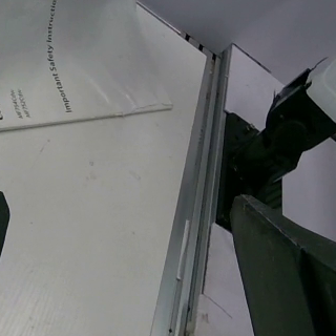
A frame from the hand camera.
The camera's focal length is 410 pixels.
### For alignment with the aluminium rail located at [193, 176], would you move the gripper left or right?
Right

### For alignment with the booklet located at [66, 48], would you move the gripper left or right?
Left

### Is the aluminium rail located at [193, 176] beyond where the jaws end up after a 38 cm advance along their pointing direction? Write 1 for yes and 0 for no.
0

### Along the gripper's forward direction, how far do the fingertips have left to the booklet located at [66, 48]? Report lengths in centimeters.
30.5 cm

